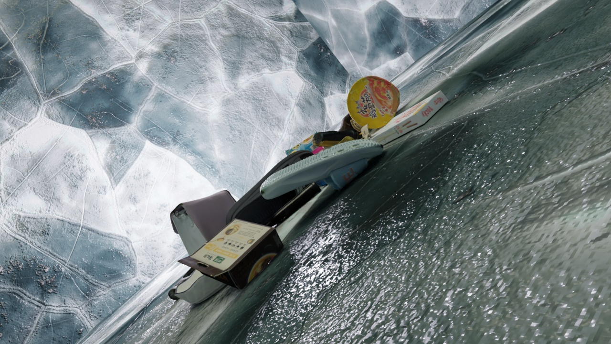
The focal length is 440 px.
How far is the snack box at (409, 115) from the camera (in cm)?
85.6
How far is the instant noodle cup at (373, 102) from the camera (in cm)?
119.4
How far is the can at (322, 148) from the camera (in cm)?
96.4
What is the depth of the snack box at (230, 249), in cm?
70.0
